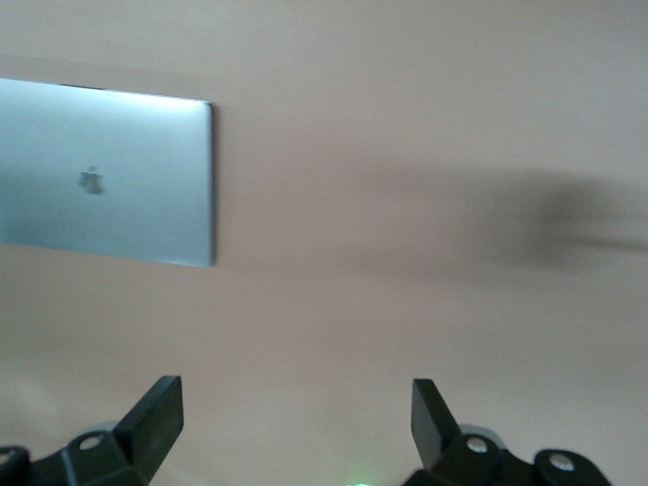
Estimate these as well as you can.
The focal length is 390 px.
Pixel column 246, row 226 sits 0.506 m from the camera.
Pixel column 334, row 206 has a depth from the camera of 0.490 m.
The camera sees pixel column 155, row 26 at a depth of 0.426 m.
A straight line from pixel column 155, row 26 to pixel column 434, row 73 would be 0.311 m long.
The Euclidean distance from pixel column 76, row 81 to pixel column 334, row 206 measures 0.335 m.
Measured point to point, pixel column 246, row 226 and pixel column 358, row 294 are 0.175 m apart.
